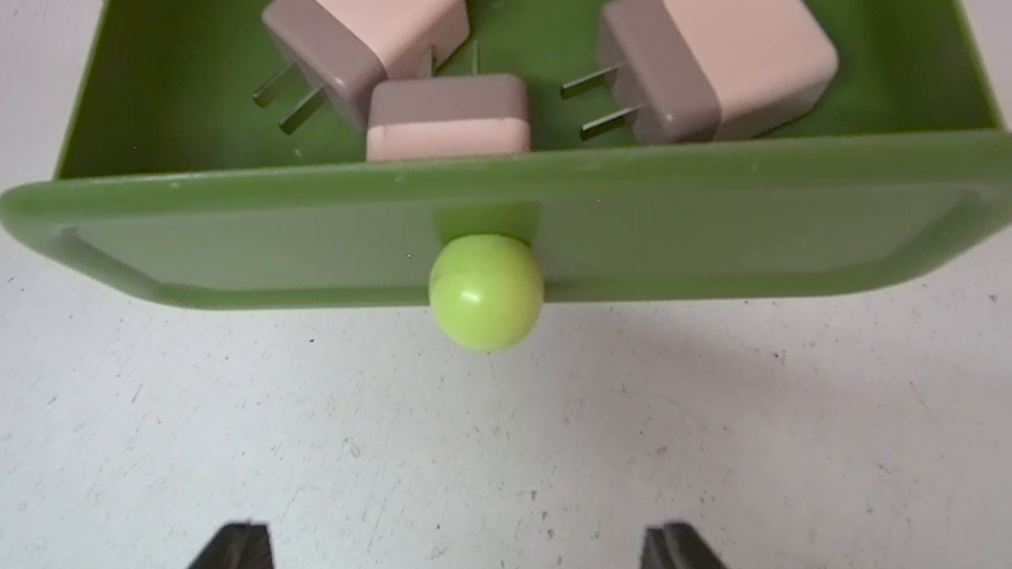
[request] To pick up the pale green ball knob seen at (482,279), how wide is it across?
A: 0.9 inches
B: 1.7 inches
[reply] A: 0.9 inches
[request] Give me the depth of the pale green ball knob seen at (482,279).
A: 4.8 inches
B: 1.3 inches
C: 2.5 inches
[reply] A: 4.8 inches
